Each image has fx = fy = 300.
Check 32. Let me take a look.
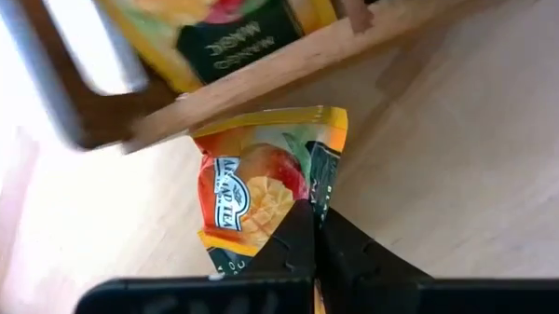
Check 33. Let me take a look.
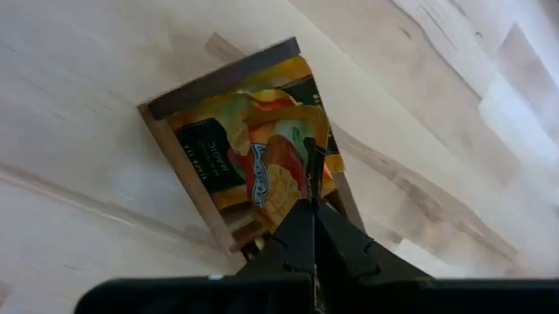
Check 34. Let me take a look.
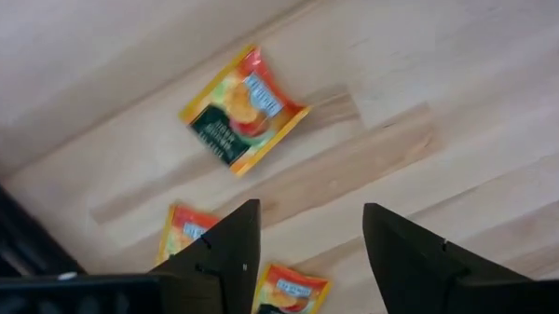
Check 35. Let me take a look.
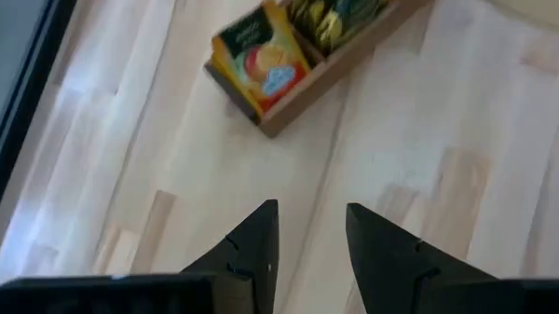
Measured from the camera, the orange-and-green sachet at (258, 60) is 25.2 centimeters away.
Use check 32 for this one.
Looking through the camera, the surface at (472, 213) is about 11.3 centimeters away.
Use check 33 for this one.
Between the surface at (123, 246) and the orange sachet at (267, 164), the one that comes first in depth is the orange sachet at (267, 164).
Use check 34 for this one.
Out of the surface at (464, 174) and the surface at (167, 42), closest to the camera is the surface at (167, 42).
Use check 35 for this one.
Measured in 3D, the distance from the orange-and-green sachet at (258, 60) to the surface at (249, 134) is 8.6 centimeters.
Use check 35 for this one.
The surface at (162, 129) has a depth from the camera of 33.3 centimeters.
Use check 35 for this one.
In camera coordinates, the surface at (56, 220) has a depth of 34.2 centimeters.
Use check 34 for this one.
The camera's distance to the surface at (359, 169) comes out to 23.8 centimeters.
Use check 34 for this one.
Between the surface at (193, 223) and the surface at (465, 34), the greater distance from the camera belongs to the surface at (193, 223).
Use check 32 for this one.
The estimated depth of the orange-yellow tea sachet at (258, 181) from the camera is 11.1 centimeters.
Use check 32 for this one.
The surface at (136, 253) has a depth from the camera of 18.4 centimeters.
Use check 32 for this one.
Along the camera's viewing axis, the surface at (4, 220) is 22.1 centimeters out.
